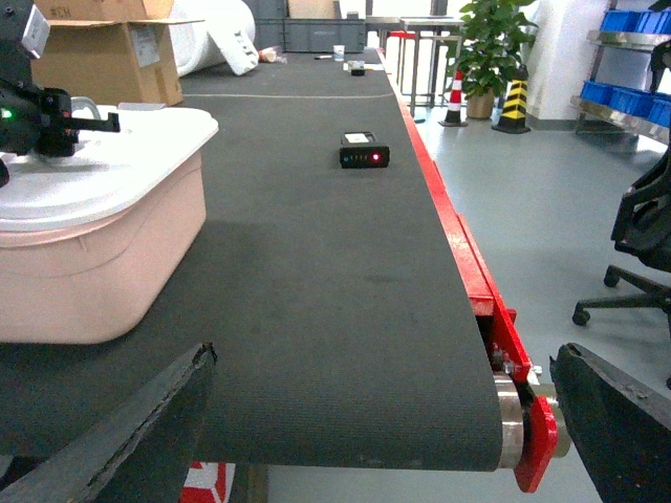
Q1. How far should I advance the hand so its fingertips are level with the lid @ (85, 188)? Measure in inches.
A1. That'd be 9.2 in.

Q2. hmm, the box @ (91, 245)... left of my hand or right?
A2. left

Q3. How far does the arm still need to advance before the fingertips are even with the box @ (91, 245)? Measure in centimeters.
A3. 21.4 cm in the pointing direction.

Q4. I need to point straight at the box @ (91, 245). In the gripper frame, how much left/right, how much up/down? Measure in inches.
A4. To center the box @ (91, 245) on the tool axis, the gripper moves 8.3 in left and 3.4 in down.

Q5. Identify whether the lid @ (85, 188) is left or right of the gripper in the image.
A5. It's left for the lid @ (85, 188).

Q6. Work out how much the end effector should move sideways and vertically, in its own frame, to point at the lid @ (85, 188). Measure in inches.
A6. It's 8.4 in left and 1.8 in down in the gripper's frame.

